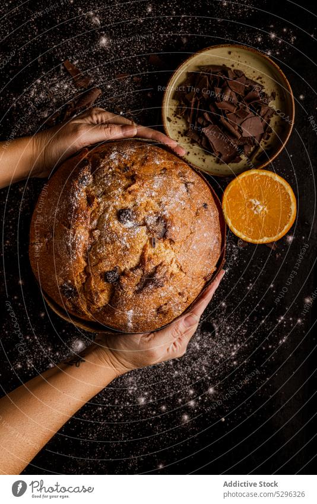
### How far does the camera sit from the ceramic bowl? (in mm)
604 millimetres

### How far is the halved orange from me, looking through this camera? (in mm)
595 millimetres

### Which is nearer to us in this shot, pixel 202,161 or the golden crust?
The golden crust

